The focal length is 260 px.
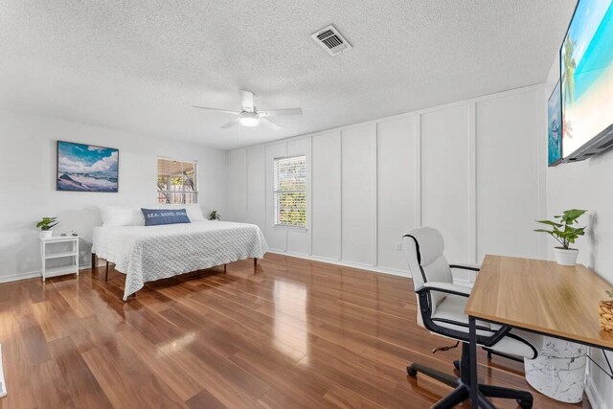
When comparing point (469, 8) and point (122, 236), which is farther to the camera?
point (122, 236)

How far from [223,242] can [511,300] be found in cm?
361

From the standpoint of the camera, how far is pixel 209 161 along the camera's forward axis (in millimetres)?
6273

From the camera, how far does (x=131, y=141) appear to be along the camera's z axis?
4.93m

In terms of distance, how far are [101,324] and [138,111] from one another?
9.47ft

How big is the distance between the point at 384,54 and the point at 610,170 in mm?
1783

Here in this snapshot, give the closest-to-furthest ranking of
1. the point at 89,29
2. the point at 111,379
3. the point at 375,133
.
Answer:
the point at 111,379 < the point at 89,29 < the point at 375,133

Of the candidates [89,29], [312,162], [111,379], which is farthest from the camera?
[312,162]

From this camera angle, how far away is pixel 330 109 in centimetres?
375

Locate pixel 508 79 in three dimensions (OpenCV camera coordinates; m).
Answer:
(2.24, -1.39, 2.84)

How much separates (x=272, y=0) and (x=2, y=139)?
15.3 ft

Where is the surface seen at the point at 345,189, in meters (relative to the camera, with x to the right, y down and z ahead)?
(0.70, -0.28, 4.62)

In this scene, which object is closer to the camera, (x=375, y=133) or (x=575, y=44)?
(x=575, y=44)

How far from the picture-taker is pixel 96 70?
257 cm

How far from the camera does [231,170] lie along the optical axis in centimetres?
662

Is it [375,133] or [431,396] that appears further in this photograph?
[375,133]

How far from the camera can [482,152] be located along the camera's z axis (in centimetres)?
332

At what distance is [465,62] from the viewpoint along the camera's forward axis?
2484mm

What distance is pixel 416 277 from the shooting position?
4.80 ft

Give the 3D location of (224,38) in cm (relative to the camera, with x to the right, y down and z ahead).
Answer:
(-67, -135, 208)

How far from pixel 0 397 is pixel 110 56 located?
103 inches

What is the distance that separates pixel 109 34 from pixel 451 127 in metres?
3.89

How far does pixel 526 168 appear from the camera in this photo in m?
3.04
